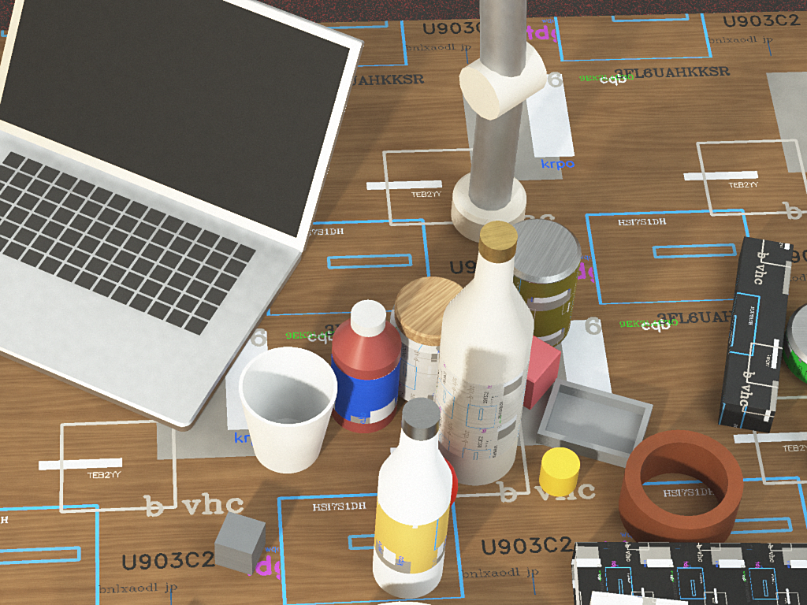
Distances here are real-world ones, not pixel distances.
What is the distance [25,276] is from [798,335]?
0.708m

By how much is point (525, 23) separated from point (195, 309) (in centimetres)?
40.3

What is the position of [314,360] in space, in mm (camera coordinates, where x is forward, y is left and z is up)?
(2172, 77, -50)

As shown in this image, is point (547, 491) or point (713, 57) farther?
point (713, 57)

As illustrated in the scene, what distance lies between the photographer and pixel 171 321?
2280mm

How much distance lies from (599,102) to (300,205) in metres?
0.348

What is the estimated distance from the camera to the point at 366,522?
217.3cm

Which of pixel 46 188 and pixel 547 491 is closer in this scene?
pixel 547 491

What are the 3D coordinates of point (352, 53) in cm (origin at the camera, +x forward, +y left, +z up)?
(227.0, 4.6, 22.6)

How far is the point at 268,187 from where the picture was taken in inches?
91.84

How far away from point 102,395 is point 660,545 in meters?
0.512

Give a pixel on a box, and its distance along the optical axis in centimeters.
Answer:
(756,335), 227.3 centimeters

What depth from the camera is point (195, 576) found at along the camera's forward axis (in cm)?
213.2

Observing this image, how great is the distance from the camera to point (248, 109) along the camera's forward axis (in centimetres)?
231.9

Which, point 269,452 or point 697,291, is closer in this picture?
point 269,452

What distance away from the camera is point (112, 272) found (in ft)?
7.584

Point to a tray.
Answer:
(593, 422)

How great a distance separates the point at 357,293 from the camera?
2.326 metres

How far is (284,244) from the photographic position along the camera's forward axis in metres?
2.342
